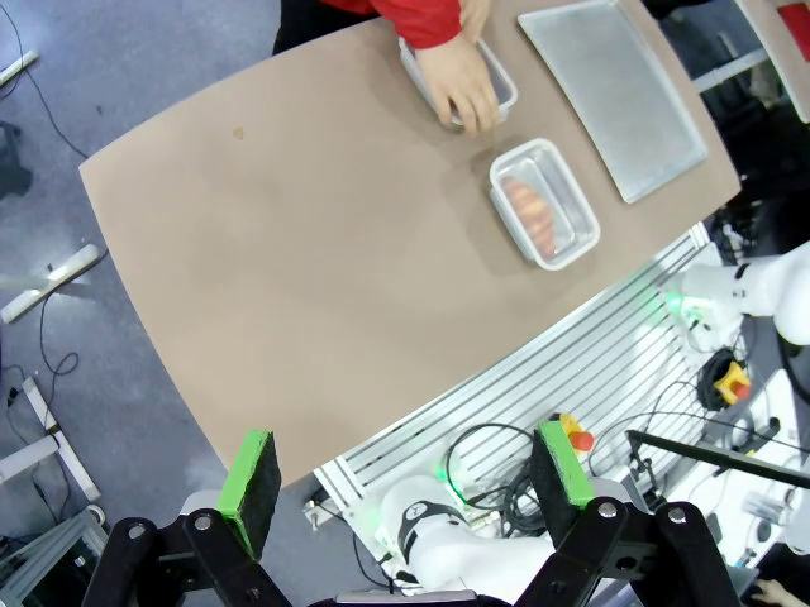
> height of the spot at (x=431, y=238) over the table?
0 mm
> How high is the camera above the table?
662 mm
